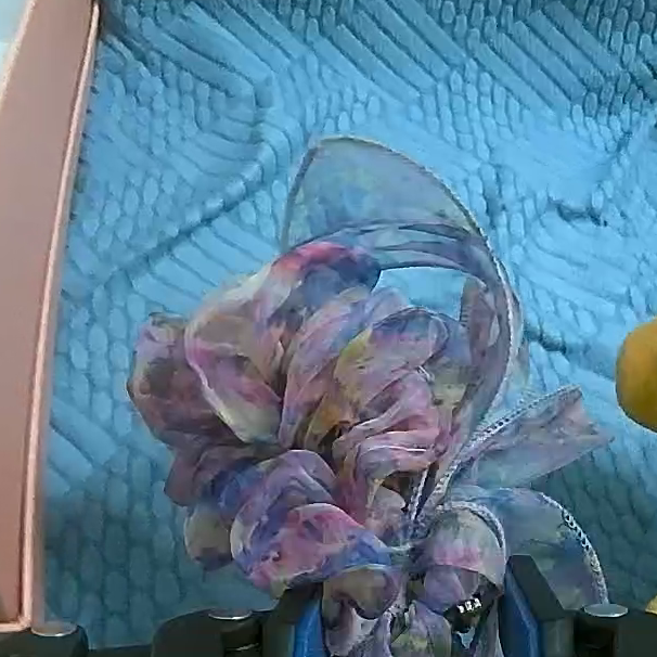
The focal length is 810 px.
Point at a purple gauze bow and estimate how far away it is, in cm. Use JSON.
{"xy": [320, 409], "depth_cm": 15.9}
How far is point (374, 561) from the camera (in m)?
0.14
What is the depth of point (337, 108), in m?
0.41
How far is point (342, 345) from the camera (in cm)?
16.2
